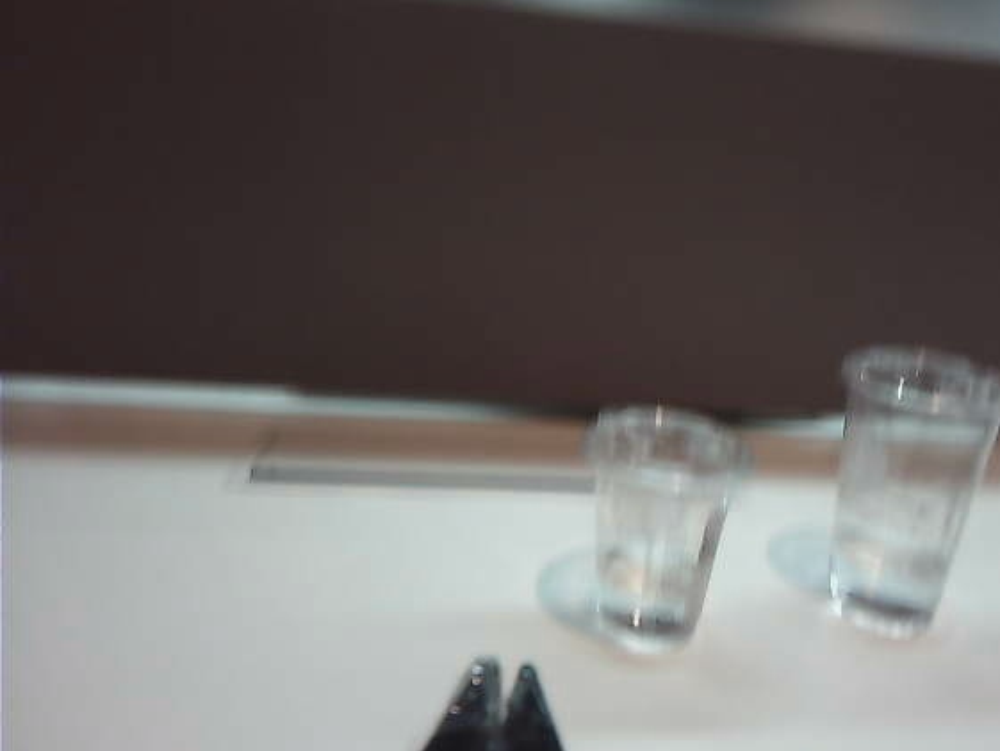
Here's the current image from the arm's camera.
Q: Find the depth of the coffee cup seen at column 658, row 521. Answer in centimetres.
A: 43.6
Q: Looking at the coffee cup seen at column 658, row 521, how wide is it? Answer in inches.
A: 2.8
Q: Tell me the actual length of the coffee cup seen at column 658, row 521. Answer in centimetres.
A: 13.2
